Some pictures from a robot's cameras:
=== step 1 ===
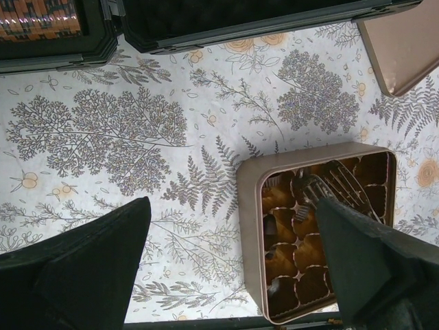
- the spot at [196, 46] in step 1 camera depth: 235 millimeters.
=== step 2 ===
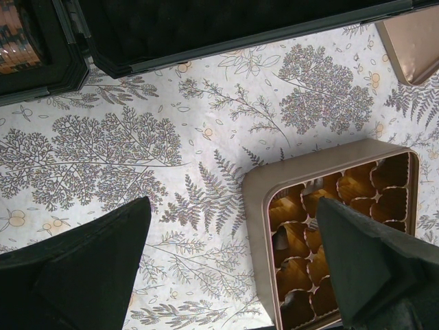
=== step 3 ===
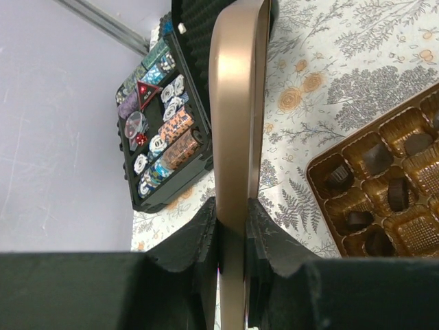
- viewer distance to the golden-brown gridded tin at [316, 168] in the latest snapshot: 330 millimeters.
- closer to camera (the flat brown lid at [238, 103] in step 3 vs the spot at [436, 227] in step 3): The flat brown lid at [238, 103] in step 3.
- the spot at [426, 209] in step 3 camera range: 273 millimeters.
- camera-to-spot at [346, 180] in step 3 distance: 326 millimeters.
